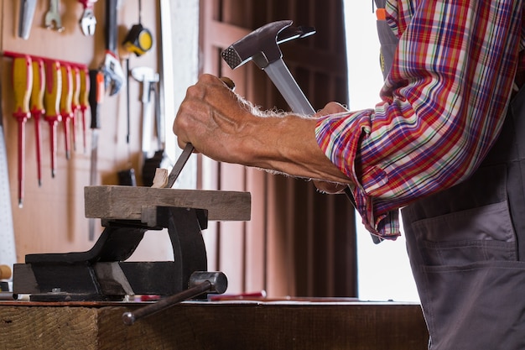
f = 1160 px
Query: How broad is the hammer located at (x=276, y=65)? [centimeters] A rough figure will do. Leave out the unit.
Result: 11
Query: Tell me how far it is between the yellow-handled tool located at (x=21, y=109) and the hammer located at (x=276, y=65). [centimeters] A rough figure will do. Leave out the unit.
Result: 95
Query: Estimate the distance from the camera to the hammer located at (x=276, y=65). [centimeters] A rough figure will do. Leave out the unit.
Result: 141
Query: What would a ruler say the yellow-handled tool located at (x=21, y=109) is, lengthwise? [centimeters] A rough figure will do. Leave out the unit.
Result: 29
